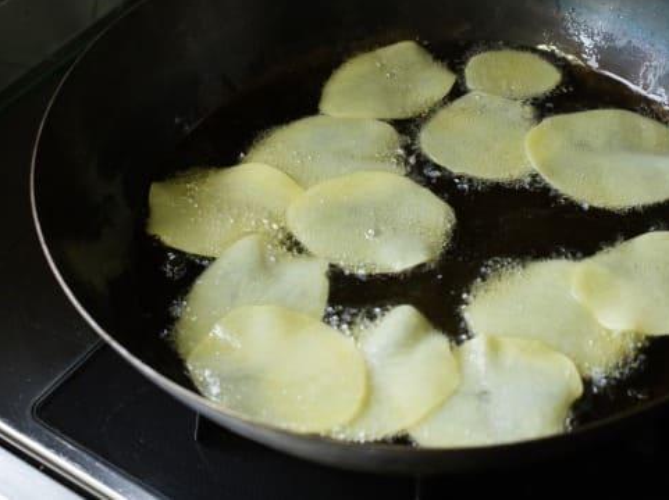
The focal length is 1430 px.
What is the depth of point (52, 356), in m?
0.52
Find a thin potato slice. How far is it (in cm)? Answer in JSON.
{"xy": [281, 370], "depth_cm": 48.0}
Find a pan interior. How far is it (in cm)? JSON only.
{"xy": [449, 17], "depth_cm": 62.3}
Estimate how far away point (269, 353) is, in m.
0.48
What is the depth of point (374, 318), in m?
0.51
